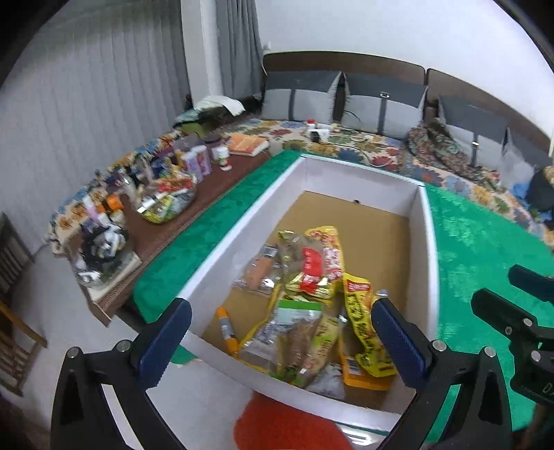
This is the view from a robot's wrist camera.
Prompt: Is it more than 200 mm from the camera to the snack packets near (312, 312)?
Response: yes

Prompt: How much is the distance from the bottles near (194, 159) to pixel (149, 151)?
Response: 522 mm

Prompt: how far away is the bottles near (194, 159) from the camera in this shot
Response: 727 mm

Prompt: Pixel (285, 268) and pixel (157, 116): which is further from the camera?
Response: pixel (157, 116)

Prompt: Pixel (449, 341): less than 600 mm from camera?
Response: yes

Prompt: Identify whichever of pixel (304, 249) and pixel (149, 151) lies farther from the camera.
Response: pixel (149, 151)

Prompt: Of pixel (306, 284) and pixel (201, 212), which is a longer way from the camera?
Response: pixel (201, 212)

